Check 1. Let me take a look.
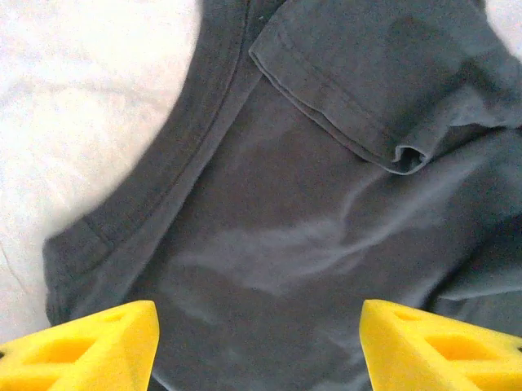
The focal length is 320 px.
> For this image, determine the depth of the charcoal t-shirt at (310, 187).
around 226 millimeters
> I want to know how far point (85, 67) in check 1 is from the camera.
around 161 millimeters
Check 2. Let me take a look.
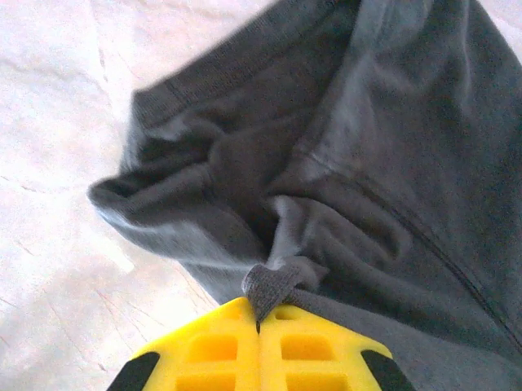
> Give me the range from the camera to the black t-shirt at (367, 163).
around 174 millimeters
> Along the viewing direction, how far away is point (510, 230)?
around 181 millimeters
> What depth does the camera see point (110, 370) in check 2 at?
around 191 millimeters
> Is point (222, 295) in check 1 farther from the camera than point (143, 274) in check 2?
yes
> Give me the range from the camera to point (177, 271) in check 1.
around 208 millimeters
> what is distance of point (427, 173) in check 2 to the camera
around 183 millimeters
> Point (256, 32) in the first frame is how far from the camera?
around 186 millimeters
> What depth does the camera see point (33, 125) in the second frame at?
around 178 millimeters
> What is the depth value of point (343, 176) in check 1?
around 234 millimeters
